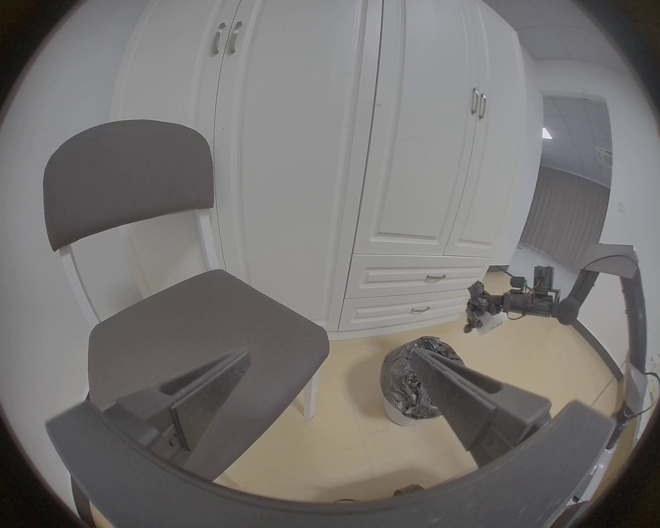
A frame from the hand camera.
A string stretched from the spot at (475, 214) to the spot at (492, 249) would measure 28.1 cm.
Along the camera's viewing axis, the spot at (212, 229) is 44.4 cm out.
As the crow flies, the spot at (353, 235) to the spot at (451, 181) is 40.2 cm.
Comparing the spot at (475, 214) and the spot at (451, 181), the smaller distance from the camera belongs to the spot at (451, 181).
